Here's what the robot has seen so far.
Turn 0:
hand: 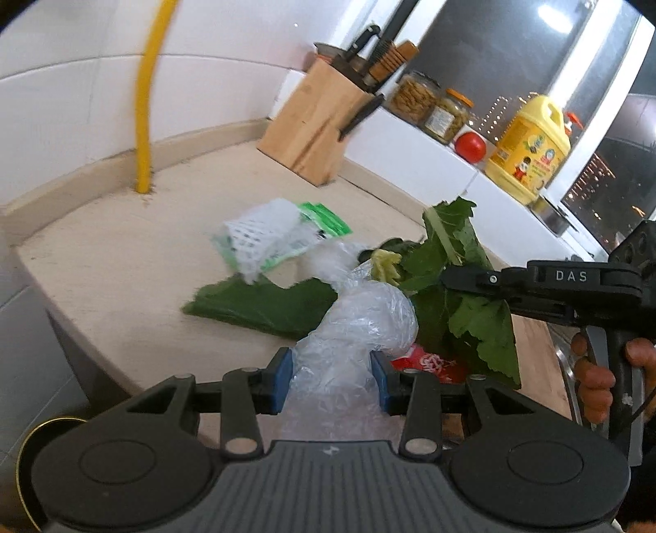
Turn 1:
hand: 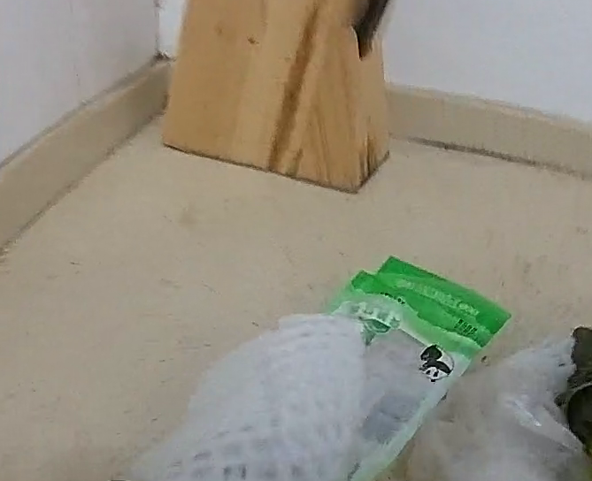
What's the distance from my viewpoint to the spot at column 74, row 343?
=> 305 millimetres.
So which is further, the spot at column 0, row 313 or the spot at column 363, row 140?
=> The spot at column 363, row 140.
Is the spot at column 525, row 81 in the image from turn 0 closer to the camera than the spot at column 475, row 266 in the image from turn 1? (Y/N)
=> N.
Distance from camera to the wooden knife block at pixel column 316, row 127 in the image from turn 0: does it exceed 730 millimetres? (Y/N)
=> N.
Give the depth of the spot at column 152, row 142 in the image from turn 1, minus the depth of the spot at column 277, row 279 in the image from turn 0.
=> 174 millimetres.
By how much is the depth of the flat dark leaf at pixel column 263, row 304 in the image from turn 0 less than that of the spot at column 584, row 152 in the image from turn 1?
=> 220 millimetres.
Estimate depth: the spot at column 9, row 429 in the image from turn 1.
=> 256 millimetres.
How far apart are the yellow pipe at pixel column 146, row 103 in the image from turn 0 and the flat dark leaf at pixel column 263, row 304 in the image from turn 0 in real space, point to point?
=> 276 millimetres.
